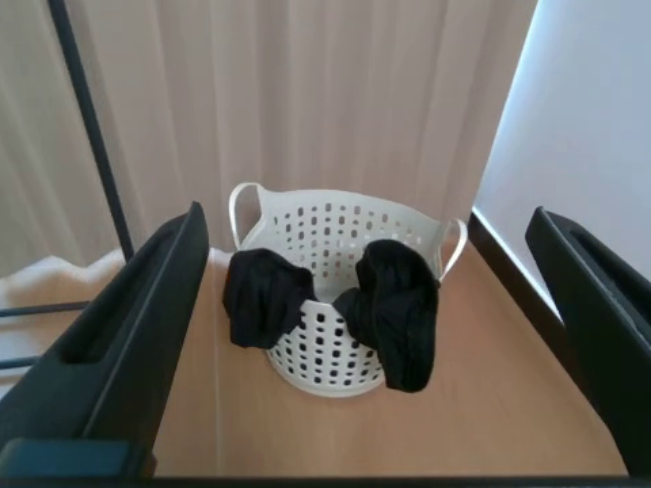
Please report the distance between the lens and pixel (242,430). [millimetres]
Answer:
About 904mm
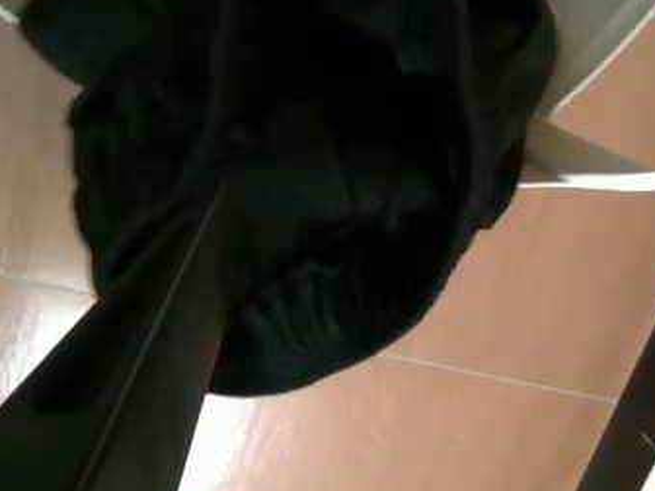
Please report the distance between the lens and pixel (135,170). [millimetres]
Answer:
About 232mm
